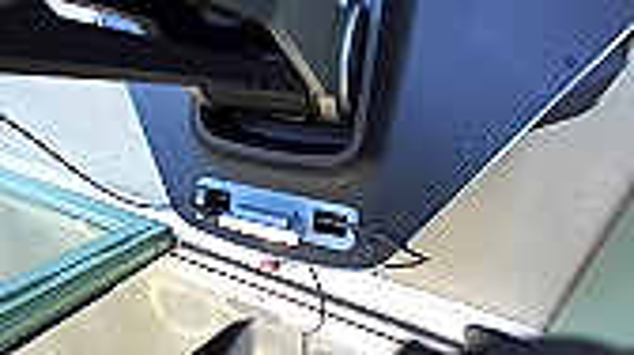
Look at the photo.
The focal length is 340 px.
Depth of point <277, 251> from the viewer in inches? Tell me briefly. Around 17.4 inches.
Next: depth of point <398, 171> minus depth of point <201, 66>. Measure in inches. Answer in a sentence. Point <398, 171> is farther by 7.4 inches.
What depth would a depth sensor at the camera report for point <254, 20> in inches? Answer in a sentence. I'd say 8.6 inches.
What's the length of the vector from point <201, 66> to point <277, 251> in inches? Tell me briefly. About 11.9 inches apart.
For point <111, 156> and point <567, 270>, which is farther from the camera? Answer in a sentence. Point <111, 156> is deeper.
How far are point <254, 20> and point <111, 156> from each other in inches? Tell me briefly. About 38.5 inches apart.
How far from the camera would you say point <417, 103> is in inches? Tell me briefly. Close to 14.0 inches.
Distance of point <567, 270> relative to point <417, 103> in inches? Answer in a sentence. It's about 19.1 inches.
